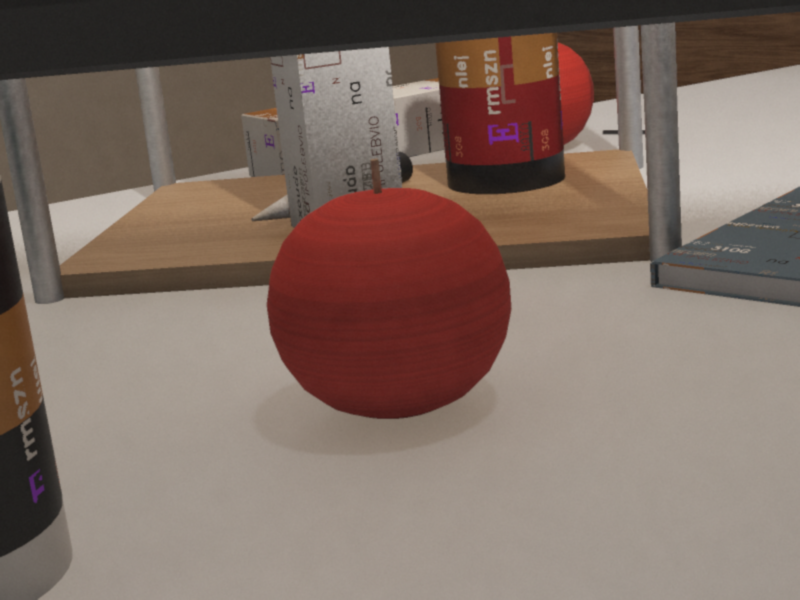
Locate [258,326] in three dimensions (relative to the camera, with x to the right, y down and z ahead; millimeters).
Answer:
(-55, 10, 492)

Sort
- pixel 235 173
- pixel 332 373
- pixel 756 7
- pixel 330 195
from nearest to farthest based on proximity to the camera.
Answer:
pixel 756 7, pixel 332 373, pixel 330 195, pixel 235 173

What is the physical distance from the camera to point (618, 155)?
0.69 metres

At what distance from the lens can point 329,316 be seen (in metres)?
0.35

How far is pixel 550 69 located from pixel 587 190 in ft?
0.20

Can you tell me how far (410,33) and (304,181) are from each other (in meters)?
0.40

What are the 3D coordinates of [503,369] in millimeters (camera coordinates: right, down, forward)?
(35, 23, 421)

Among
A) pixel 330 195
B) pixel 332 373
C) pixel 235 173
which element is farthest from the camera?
pixel 235 173

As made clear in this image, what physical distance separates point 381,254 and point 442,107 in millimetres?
295

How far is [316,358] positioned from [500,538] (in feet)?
0.27

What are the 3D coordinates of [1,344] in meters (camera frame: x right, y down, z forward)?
(-0.091, 0.010, 0.288)

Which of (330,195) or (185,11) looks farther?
(330,195)

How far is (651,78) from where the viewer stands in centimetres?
49.9

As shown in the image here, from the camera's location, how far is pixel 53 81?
3.97 metres

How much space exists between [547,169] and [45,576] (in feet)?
1.26

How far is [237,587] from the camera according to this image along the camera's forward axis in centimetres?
29.9

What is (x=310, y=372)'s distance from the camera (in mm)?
367

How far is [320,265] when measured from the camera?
35.8cm

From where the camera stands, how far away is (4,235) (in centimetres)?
29.1

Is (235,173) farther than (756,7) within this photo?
Yes

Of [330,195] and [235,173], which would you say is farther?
[235,173]

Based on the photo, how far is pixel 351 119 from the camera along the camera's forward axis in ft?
1.83

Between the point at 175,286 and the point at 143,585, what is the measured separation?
0.26m
